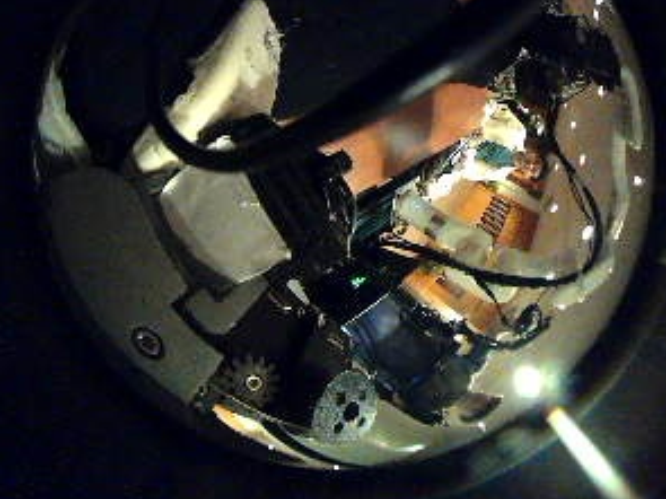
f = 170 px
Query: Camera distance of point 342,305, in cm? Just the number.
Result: 52.9
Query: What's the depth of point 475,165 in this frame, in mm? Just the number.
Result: 910
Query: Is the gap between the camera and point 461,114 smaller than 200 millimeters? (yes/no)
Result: no
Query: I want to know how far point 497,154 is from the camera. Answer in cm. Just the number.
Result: 73.0
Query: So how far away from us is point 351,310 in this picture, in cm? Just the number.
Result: 50.2
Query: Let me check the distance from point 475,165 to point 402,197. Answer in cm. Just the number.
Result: 98.2
